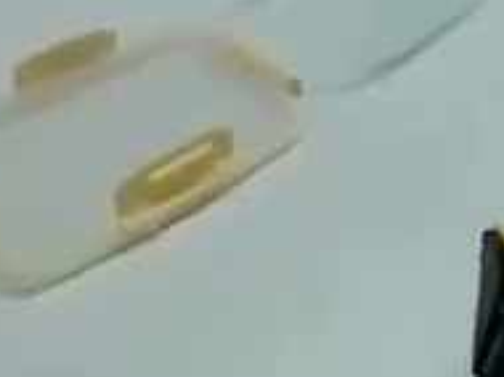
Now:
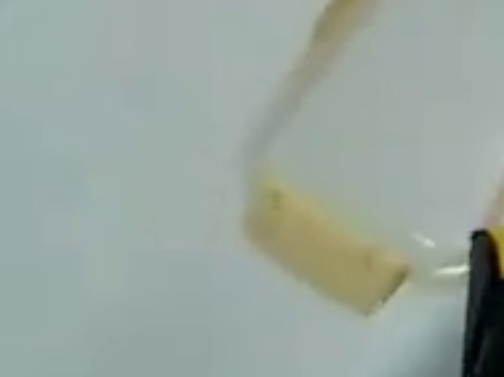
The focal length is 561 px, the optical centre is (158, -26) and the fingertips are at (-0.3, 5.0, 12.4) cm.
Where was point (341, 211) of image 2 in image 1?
out of view
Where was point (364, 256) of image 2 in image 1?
out of view
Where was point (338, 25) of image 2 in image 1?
[39, 84]
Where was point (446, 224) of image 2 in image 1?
[28, 242]
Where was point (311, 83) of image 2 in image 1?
[10, 120]
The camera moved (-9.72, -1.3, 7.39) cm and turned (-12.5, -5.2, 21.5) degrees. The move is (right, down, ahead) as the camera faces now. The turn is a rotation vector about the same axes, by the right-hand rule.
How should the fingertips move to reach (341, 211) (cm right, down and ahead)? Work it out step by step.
Match in image 1: out of view, so can't triangulate
Estimated depth ≈ 18.4 cm
Right of the camera ≈ 6.7 cm
Down from the camera ≈ 8.7 cm
Offset = (right, down, depth) − fingertips = (6.7, 8.7, 18.4) − (-0.3, 5.0, 12.4) = (7.0, 3.7, 6.0) cm
Between the fingers? no
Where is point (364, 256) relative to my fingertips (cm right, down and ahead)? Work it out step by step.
Match in image 1: out of view, so can't triangulate
Estimated depth ≈ 16.5 cm
Right of the camera ≈ 7.1 cm
Down from the camera ≈ 9.6 cm
Offset = (right, down, depth) − fingertips = (7.1, 9.6, 16.5) − (-0.3, 5.0, 12.4) = (7.4, 4.6, 4.1) cm
Between the fingers? no
